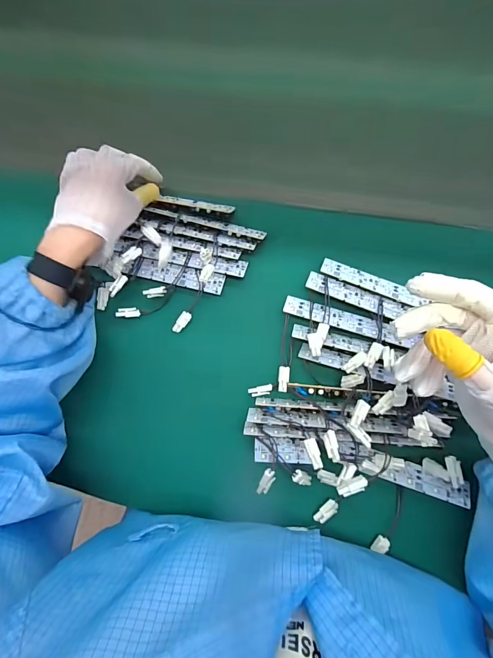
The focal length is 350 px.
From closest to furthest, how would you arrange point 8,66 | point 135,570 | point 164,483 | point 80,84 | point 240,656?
point 240,656
point 135,570
point 164,483
point 8,66
point 80,84

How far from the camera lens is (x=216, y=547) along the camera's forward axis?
0.868ft

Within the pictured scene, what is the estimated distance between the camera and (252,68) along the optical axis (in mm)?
464

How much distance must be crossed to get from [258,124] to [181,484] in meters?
0.48

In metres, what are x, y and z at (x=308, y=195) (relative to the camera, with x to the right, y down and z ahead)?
(0.096, -0.207, 0.528)

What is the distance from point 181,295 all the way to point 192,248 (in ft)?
0.18

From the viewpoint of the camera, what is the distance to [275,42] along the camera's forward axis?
45.6 centimetres

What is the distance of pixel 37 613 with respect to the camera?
21.6 centimetres

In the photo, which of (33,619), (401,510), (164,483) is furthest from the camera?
(164,483)

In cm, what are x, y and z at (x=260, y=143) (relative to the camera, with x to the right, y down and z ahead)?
(2.0, -27.5, 49.8)

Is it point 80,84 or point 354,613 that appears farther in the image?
point 80,84

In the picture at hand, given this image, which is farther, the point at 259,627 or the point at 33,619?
the point at 33,619

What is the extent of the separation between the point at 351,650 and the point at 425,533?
0.19m

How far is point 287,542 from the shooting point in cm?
26.2

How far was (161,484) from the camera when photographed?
15.23 inches

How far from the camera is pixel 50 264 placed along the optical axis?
12.20 inches

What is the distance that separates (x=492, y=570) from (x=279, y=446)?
0.20 metres

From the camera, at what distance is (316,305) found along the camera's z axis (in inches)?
15.08

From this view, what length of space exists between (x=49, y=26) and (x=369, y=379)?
837 millimetres

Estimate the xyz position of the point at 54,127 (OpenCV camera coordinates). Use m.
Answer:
(-0.401, -0.421, 0.694)

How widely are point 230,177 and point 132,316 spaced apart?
0.873 feet

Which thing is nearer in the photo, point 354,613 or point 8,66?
point 354,613

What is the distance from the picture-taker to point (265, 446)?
362mm
